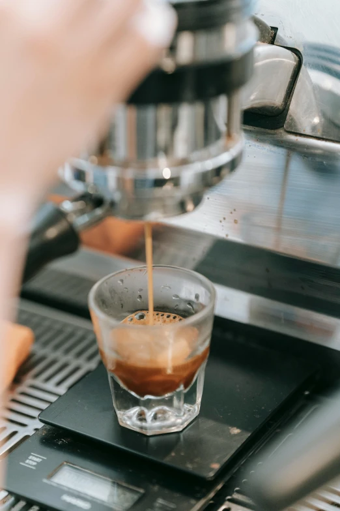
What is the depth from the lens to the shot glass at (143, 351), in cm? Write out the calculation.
Edge pixels: (154, 266), (154, 435)
True size parallel to the image plane ≈ 10.1 cm
Size in the image = 435 - 266 = 169 px
Focal length ≈ 1260 px
Distance = focal length · true size / size in the image = 1260 · 10.1 / 169 = 75.3 cm
